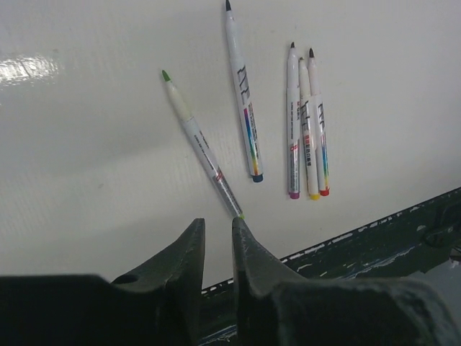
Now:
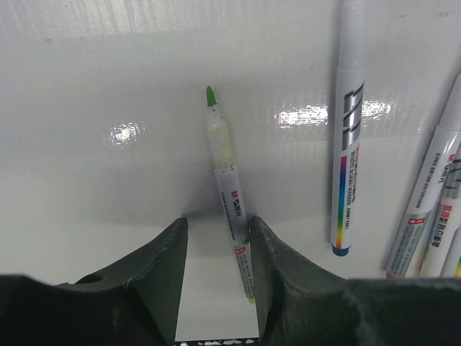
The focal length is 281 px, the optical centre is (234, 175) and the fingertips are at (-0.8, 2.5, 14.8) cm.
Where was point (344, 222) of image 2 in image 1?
[255, 154]
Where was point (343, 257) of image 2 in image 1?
[261, 183]
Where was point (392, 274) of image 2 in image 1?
[292, 192]
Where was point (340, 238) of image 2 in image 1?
[255, 166]
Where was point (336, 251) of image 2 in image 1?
[255, 179]
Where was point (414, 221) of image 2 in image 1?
[293, 148]
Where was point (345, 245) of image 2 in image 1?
[260, 172]
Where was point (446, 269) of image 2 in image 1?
[320, 181]
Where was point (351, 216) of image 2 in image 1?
[258, 148]
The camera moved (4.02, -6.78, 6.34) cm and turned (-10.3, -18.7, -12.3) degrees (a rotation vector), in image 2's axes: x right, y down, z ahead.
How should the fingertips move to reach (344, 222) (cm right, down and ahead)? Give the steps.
In image 1: (255, 154)
Lens distortion: small
Corrected for the turn = (255, 154) rotated by (10.3, 18.7, 12.3) degrees = (365, 114)
Parallax in y = 114 - 222 = -108 px
Pixels from centre = 114 - 175 = -61 px
Depth = (focal length · move down - pixels from centre · move ahead) / parallax = (281 · (-6.78) - (-61) · 6.34) / (-108) = (-1905.18 - (-386.74)) / (-108) = -1518.44 / (-108) = 14.1 cm
Right of the camera = (x - centre x) · depth / focal length = (344 - 234) · 14.1 / 281 = 5.5 cm
Down from the camera = (y - centre y) · depth / focal length = (222 - 175) · 14.1 / 281 = 2.4 cm
From the fingertips = (right, down, depth) - fingertips = (5.5, 2.4, 14.1) - (-0.8, 2.5, 14.8) = (6.3, -0.1, -0.7) cm
Would closing now pinch that exact spot? no
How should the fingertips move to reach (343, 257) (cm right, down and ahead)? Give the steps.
In image 1: (261, 183)
Lens distortion: small
Corrected for the turn = (261, 183) rotated by (10.3, 18.7, 12.3) degrees = (364, 147)
Parallax in y = 147 - 257 = -110 px
Pixels from centre = 147 - 175 = -28 px
Depth = (focal length · move down - pixels from centre · move ahead) / parallax = (281 · (-6.78) - (-28) · 6.34) / (-110) = (-1905.18 - (-177.52)) / (-110) = -1727.66 / (-110) = 15.7 cm
Right of the camera = (x - centre x) · depth / focal length = (343 - 234) · 15.7 / 281 = 6.1 cm
Down from the camera = (y - centre y) · depth / focal length = (257 - 175) · 15.7 / 281 = 4.6 cm
From the fingertips = (right, down, depth) - fingertips = (6.1, 4.6, 15.7) - (-0.8, 2.5, 14.8) = (6.9, 2.1, 0.9) cm
Would closing now pinch that exact spot? no
